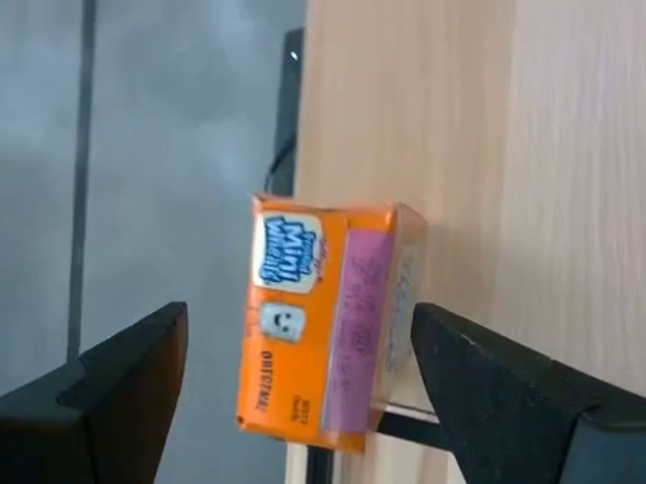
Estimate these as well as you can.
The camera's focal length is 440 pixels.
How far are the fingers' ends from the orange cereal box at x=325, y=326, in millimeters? 8 mm
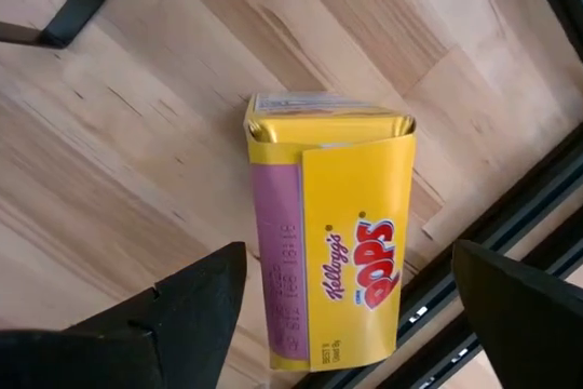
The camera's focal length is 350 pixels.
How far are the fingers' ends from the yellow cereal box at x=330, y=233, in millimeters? 28 mm
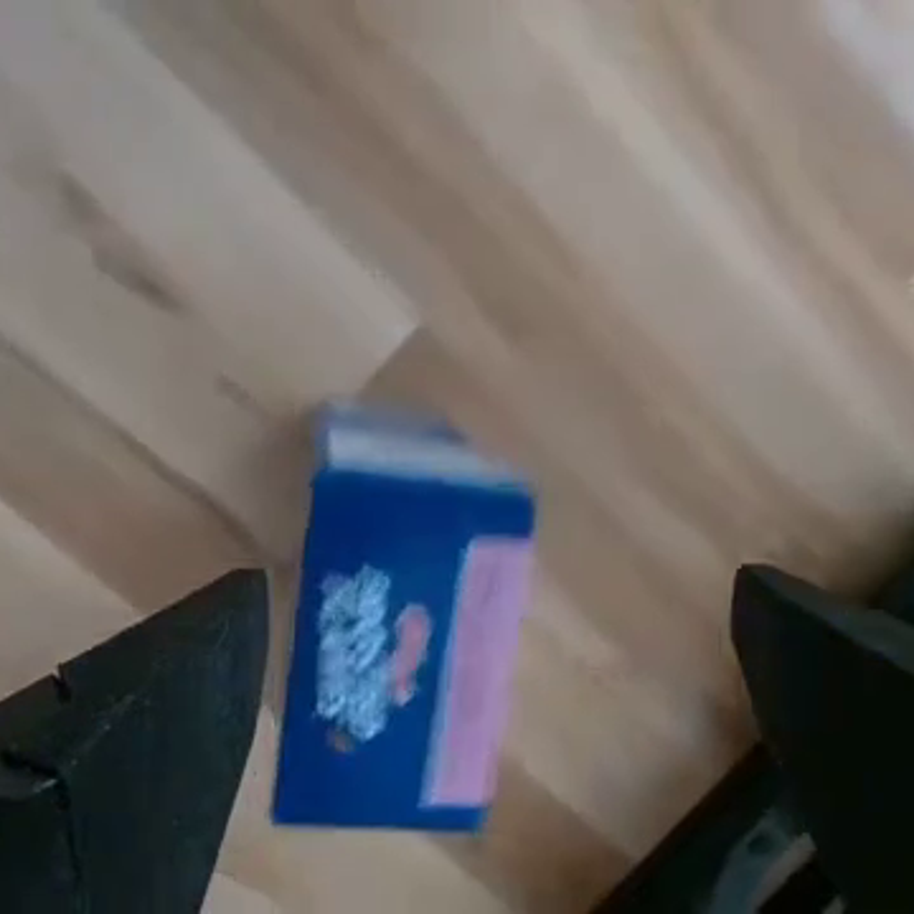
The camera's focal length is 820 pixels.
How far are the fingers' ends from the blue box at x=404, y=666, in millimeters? 53 mm
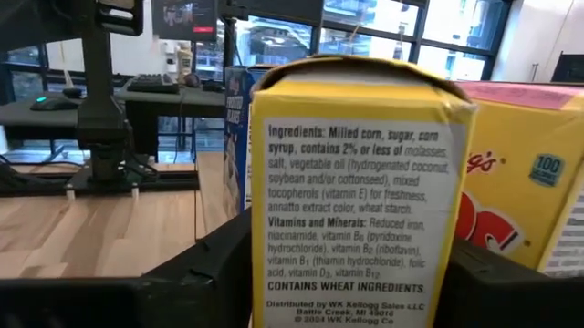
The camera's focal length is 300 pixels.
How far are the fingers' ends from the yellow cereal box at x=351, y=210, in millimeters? 48 mm
